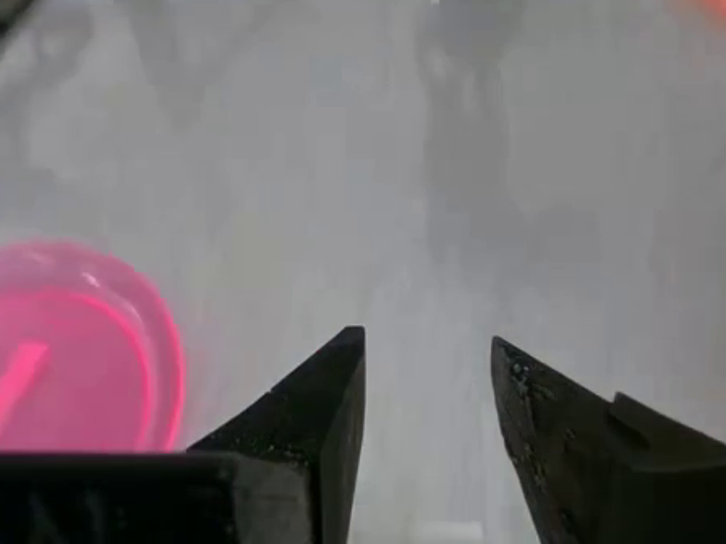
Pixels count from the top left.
end effector to the pink plate located at x=4, y=366 axial: 99 millimeters
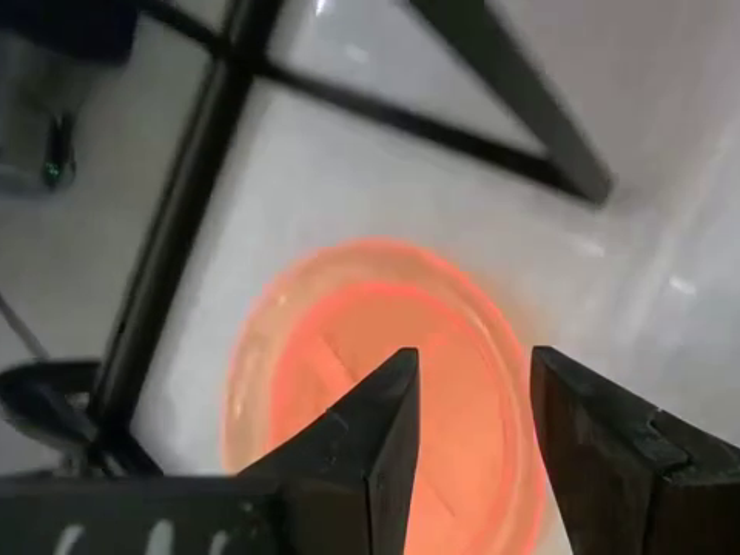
end effector to the orange plate located at x=458, y=398 axial: 78 millimeters
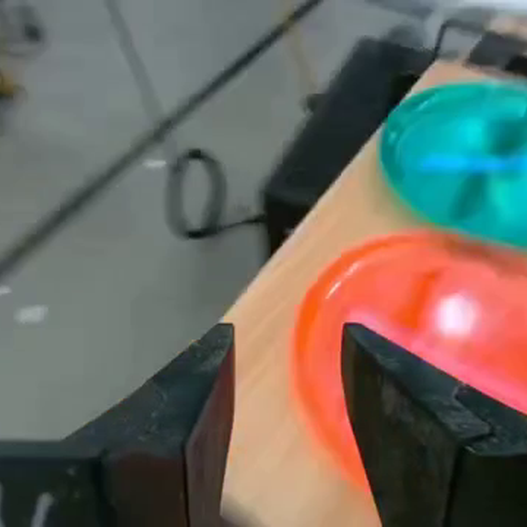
end effector to the pink plate located at x=469, y=352 axial: 126 millimeters
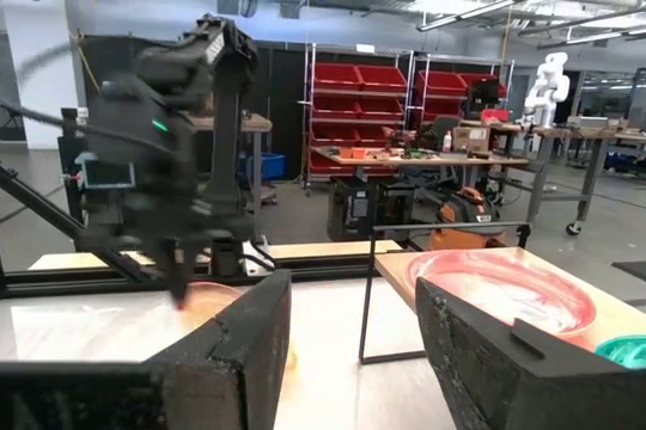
end effector to the pink plate located at x=509, y=290 axial: 216 millimeters
